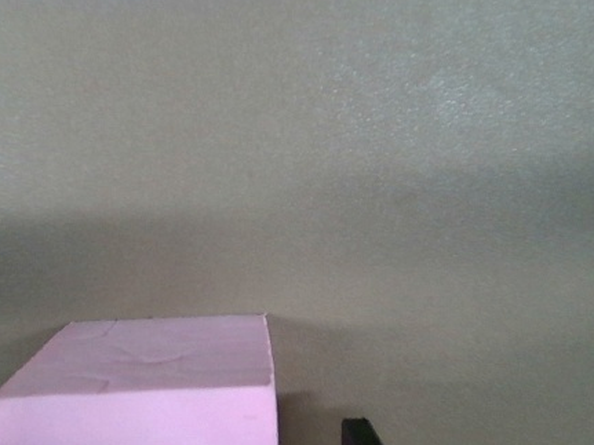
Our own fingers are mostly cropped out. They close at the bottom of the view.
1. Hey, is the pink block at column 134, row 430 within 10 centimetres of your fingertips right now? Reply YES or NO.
YES.
